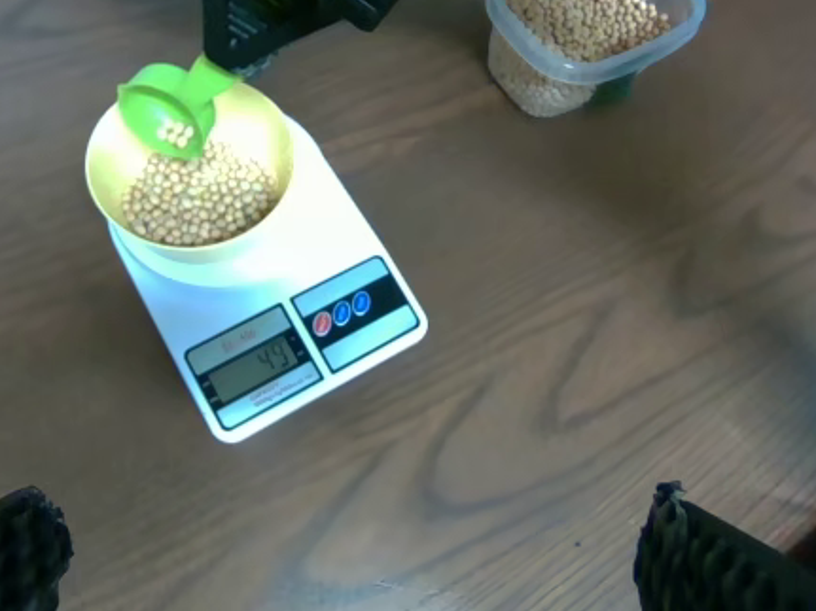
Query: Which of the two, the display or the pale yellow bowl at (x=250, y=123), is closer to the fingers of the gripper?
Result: the display
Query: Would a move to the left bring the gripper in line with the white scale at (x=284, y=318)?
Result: yes
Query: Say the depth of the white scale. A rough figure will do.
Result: about 38 cm
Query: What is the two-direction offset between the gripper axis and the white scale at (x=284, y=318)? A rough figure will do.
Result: 5 cm left, 10 cm down
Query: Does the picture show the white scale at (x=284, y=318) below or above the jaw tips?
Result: above
